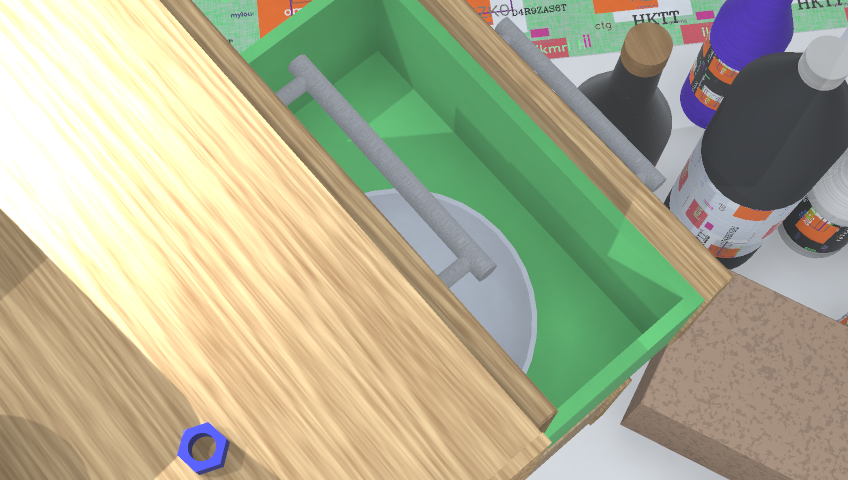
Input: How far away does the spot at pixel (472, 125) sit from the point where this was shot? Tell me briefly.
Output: The spot at pixel (472, 125) sits 72.0 cm from the camera.
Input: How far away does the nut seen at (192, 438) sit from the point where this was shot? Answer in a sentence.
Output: The camera depth at the nut seen at (192, 438) is 43.4 cm.
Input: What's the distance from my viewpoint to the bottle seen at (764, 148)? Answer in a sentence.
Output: The bottle seen at (764, 148) appears at a camera distance of 78.7 cm.
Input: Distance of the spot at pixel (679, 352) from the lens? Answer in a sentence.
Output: Measured from the camera, the spot at pixel (679, 352) is 89.1 cm away.
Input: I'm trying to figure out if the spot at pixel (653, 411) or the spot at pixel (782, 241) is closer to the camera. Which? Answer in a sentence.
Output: Between the spot at pixel (653, 411) and the spot at pixel (782, 241), the one more in the foreground is the spot at pixel (653, 411).
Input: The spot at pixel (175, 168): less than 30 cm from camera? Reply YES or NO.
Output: NO
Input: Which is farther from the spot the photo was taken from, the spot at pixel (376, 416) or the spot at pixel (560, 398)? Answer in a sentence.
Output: Given the spot at pixel (376, 416) and the spot at pixel (560, 398), the farther one from the lens is the spot at pixel (560, 398).
